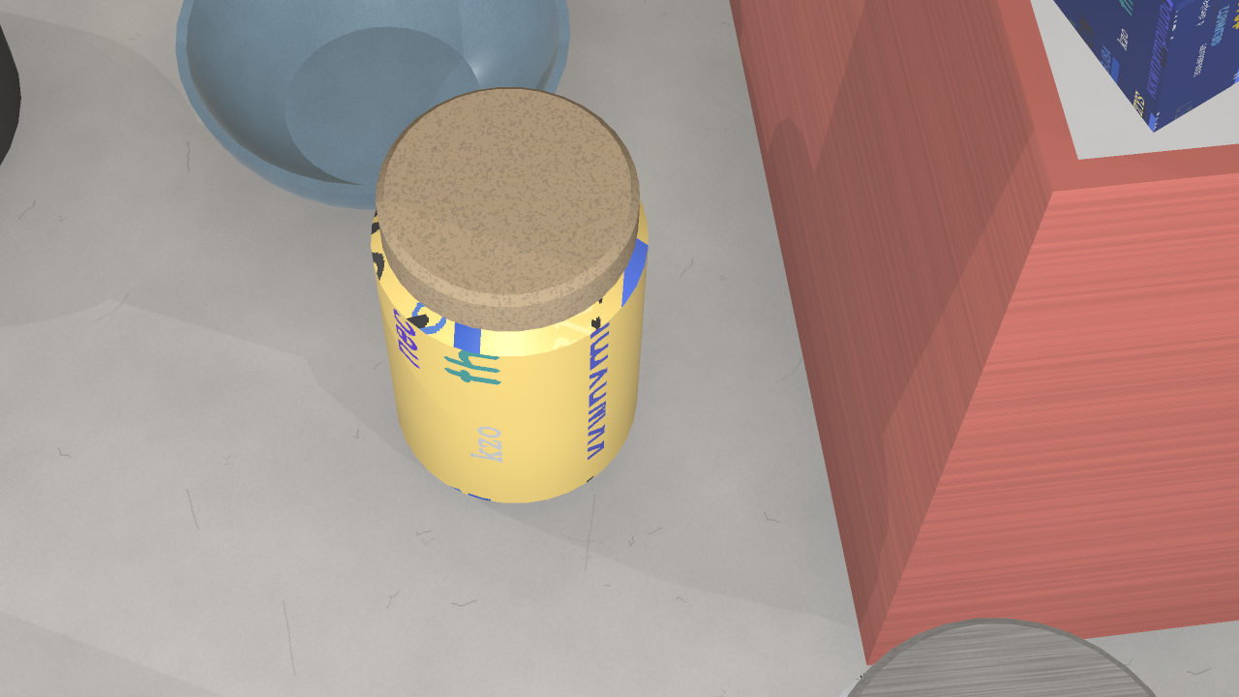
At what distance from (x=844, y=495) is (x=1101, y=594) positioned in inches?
2.76

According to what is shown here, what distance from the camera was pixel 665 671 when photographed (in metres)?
0.51

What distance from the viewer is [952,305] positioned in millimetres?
384

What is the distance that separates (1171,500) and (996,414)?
7.4cm

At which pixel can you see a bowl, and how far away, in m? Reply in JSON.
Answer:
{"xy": [351, 76], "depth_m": 0.589}

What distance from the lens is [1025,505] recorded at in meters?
0.43

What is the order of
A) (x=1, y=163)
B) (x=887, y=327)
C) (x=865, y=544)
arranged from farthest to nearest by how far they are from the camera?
(x=1, y=163)
(x=865, y=544)
(x=887, y=327)

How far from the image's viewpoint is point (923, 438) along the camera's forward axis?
419 mm

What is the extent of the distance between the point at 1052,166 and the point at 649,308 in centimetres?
24.9

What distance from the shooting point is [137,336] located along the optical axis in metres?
0.55

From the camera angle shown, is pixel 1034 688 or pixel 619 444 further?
pixel 619 444

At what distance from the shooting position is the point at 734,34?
0.61 meters

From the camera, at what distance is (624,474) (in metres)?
0.53

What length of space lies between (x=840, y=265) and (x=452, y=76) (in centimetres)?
16.0

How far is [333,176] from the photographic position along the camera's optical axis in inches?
22.48

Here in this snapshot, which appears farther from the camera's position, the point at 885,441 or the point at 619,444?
the point at 619,444

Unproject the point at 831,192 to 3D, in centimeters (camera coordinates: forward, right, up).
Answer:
(48.9, 5.3, 3.9)

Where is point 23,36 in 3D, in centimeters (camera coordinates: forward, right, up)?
(59.9, -18.2, 9.5)
